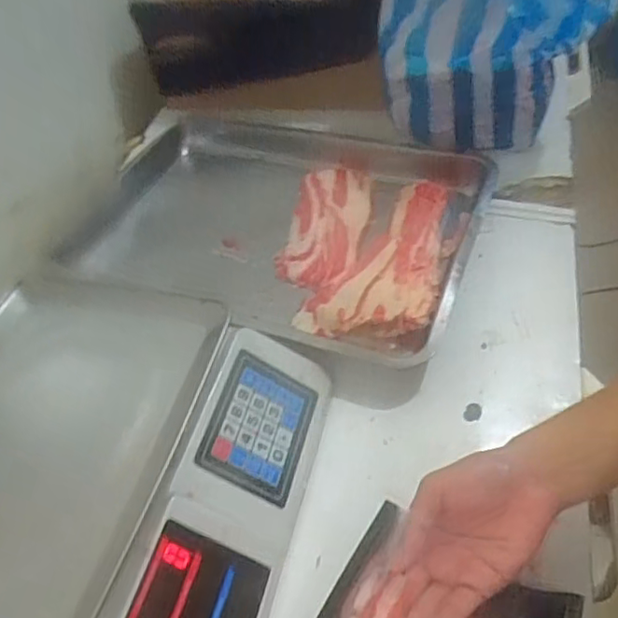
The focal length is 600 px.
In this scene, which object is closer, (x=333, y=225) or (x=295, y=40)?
(x=333, y=225)

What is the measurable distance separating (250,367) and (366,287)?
7.30 inches

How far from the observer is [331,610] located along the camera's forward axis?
45.1 cm

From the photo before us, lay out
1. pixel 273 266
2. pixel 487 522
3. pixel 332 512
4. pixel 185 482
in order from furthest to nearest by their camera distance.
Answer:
pixel 273 266 > pixel 332 512 > pixel 185 482 > pixel 487 522

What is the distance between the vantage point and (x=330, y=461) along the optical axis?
1.812 feet

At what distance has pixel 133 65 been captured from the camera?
3.107 feet

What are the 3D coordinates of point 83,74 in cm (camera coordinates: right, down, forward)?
(-34.8, -36.2, 92.2)

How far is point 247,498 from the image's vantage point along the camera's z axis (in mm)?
504

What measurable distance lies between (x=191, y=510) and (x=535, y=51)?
0.62m

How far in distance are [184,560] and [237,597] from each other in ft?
0.17

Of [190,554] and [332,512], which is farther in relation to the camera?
[332,512]

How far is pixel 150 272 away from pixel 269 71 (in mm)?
384

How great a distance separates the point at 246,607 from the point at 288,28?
703 millimetres

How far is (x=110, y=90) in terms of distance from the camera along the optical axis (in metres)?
0.95

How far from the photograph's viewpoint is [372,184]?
31.16 inches

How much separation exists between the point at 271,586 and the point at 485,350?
0.31m

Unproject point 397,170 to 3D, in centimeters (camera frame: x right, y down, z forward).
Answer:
(11.5, -18.1, 77.9)

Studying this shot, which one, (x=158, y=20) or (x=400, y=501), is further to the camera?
(x=158, y=20)

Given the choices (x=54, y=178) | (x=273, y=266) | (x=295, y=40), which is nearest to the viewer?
(x=273, y=266)

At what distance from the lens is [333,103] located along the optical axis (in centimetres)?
87.2

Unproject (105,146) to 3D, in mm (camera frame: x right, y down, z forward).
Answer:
(-314, -251, 920)

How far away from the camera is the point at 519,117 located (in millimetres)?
742

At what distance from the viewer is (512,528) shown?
42.6cm
